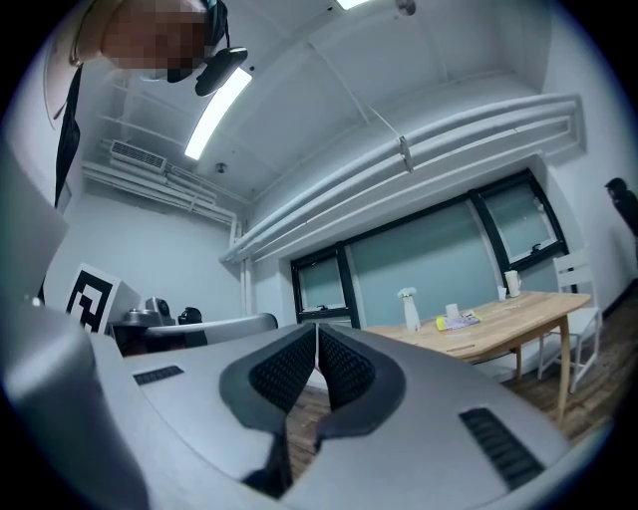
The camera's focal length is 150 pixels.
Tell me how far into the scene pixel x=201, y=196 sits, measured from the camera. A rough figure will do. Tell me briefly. 2.0 m or so.
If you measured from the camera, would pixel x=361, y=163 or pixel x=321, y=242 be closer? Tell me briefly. pixel x=361, y=163
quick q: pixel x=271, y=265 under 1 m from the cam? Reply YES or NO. NO.
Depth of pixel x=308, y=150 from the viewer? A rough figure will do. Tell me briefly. Looks like 2.1 m.
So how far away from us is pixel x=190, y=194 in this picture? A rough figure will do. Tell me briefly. 1.9 m or so.
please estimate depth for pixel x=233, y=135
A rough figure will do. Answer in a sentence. It's roughly 1.7 m from the lens.
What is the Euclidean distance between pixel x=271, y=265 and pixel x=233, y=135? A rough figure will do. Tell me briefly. 2.1 m or so.
